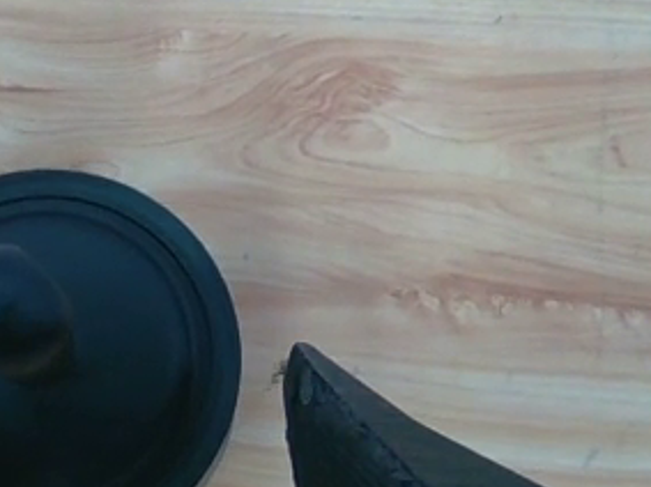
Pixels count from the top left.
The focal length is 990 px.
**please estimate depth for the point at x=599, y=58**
roughly 302 millimeters

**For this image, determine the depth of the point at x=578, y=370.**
roughly 276 millimeters

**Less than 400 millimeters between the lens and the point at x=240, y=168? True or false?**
true

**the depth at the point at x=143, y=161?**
roughly 272 millimeters

